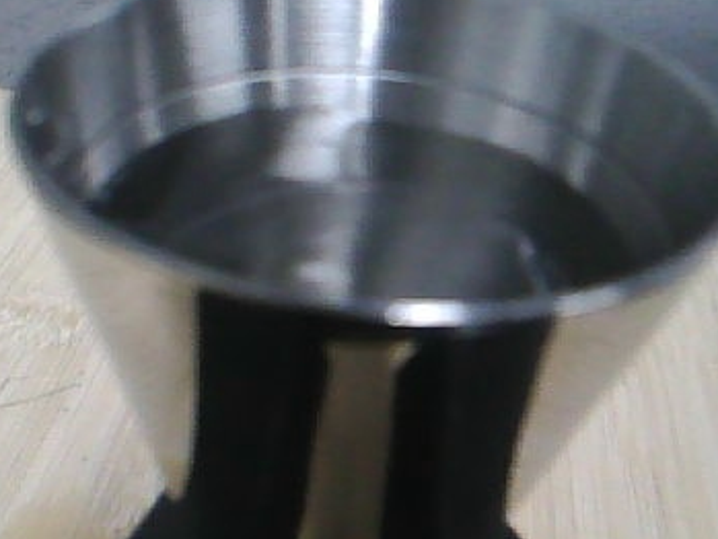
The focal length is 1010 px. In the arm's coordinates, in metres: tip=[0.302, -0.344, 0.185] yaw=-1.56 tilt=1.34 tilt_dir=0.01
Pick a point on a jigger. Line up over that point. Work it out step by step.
Jigger: at (375, 241)
Where the gripper would land: (320, 510)
Error right in the image ≈ 0.003 m
Error up in the image ≈ -0.009 m, ignoring height (the point only appears above the landing spot because of the viewpoint)
Image right, in the arm's axes = (cos(yaw), sin(yaw)) = (cos(-1.56), sin(-1.56)) = (0.011, -1.000)
Image up, in the arm's axes = (-sin(yaw), cos(yaw)) = (1.000, 0.011)
Move = error right × image right + error up × image up = 0.003 × (0.011, -1.000) + (-0.009) × (1.000, 0.011) = (-0.009, -0.003) m
Target = tip + move = (0.302, -0.344) + (-0.009, -0.003) = (0.293, -0.347) m
Length of the move = √((-0.009)² + (-0.003)²) = 0.009 m
Lined up already (within 0.02 m)? 0.009 < 0.02, so yes
